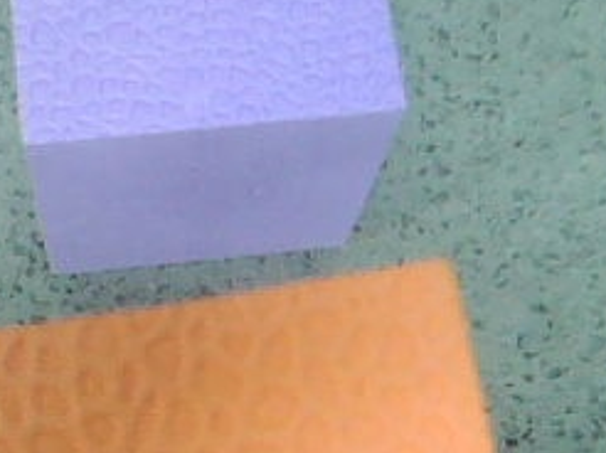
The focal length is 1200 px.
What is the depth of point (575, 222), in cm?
24.3
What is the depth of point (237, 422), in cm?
10.1
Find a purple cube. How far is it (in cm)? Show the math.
Location: (210, 94)
Edges: (15, 49), (390, 19)
Apparent span = √((390 − 15)² + (49 − 19)²) = 376 px
Real span ≈ 5.9 cm
Distance from the camera = focal length × real span / apparent span = 1200 × 5.9 / 376 = 18.8 cm
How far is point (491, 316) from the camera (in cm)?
23.7
